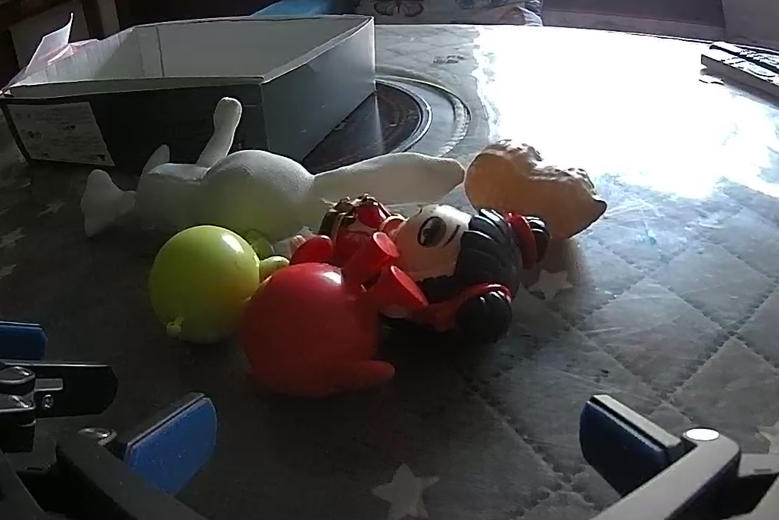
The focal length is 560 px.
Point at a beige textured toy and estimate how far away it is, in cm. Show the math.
Position in the image: (509, 177)
Edges: (470, 163), (601, 216)
Apparent size = sqrt((601 - 470)^2 + (216 - 163)^2) = 141 px
Real size ≈ 6.9 cm
Depth = focal length * real size / apparent size = 560 * 6.9 / 141 = 27.4 cm
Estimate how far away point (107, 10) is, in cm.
218.8
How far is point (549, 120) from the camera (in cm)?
40.2
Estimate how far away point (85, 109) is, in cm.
34.9
